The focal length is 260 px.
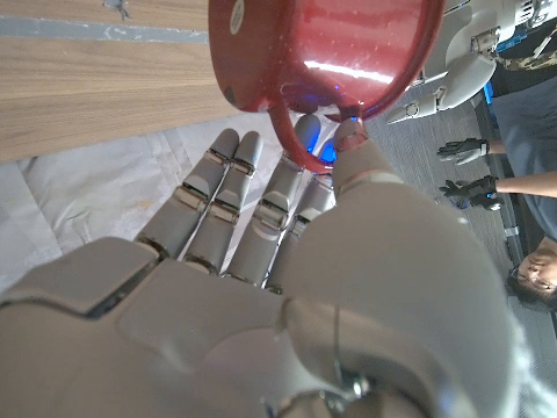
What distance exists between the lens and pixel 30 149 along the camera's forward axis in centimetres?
31.9

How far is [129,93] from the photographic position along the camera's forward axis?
31.2cm

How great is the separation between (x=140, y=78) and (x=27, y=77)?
0.109 meters

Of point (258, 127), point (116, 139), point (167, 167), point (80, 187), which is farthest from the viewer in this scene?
point (258, 127)

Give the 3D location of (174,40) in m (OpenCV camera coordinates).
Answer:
(-0.107, -0.158, 0.258)

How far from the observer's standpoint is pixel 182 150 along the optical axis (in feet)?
1.731

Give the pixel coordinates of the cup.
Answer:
(325, 52)

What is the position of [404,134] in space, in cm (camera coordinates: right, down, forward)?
(96.2, -53.3, 212.8)

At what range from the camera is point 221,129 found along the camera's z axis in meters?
0.619

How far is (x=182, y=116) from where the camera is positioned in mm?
482

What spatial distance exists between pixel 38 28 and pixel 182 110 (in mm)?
287

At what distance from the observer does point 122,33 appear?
0.213m

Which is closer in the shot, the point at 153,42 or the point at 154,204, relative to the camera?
the point at 153,42

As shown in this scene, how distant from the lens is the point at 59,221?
13.79 inches

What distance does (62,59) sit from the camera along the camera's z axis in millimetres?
205

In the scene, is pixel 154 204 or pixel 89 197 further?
pixel 154 204

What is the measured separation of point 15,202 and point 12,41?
252 mm

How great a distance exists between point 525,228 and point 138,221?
234.5 cm
